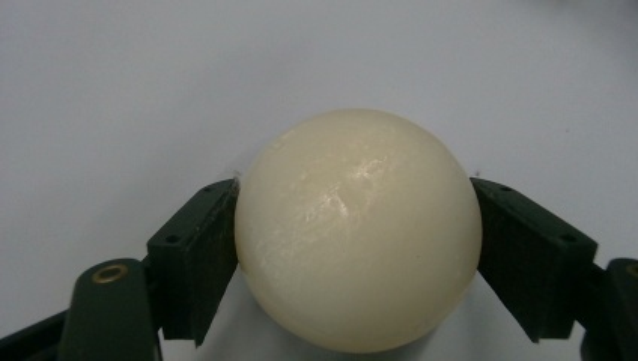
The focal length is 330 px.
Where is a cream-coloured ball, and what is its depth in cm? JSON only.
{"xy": [357, 215], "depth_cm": 7.1}
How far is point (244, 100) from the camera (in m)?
0.138
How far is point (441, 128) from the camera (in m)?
0.133
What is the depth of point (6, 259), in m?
0.112
